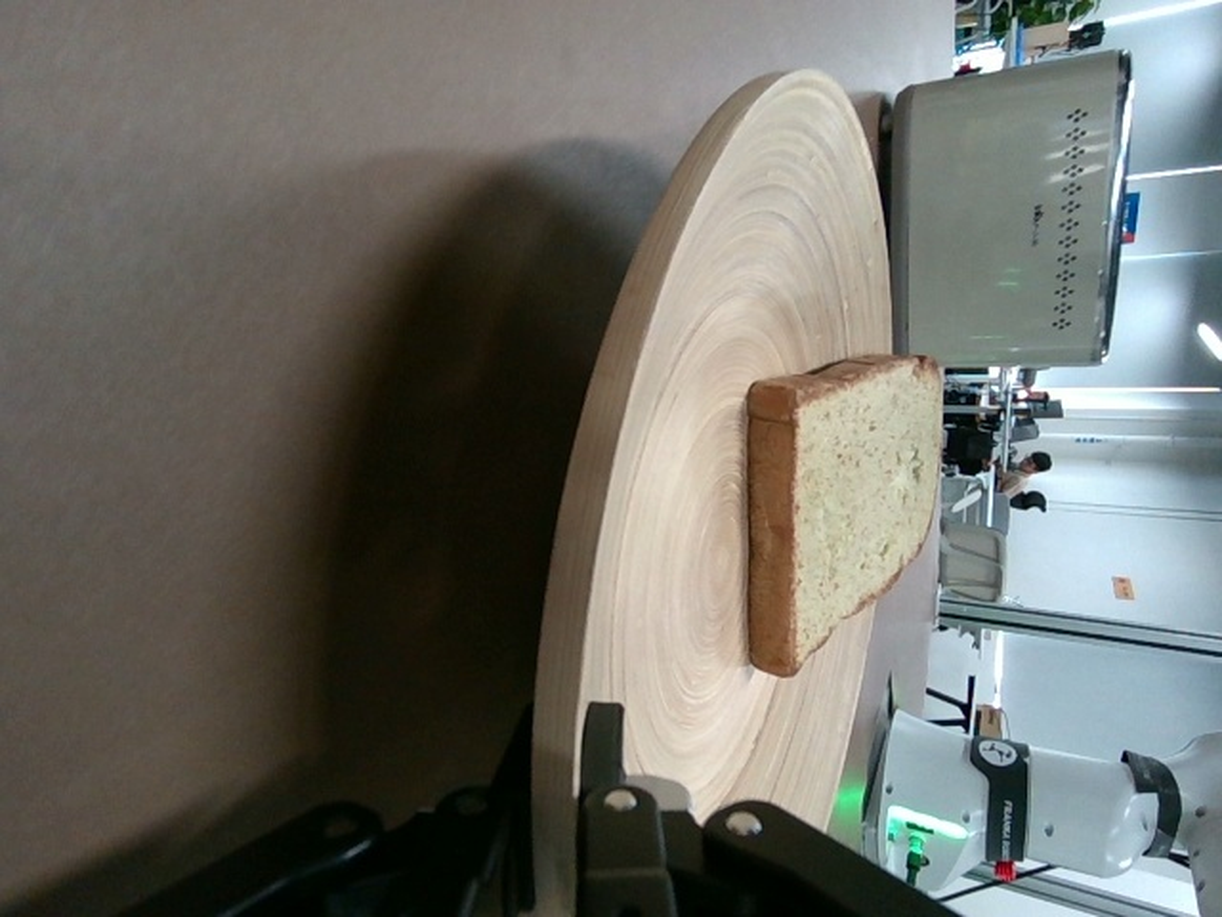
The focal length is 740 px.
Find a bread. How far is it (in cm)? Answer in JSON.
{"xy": [841, 505], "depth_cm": 28.9}
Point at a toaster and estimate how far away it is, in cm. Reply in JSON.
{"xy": [1003, 213], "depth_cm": 58.4}
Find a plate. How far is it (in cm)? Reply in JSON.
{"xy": [688, 480], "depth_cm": 23.2}
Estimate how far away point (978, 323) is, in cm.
62.8
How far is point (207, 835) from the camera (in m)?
0.123
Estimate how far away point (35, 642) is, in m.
0.100
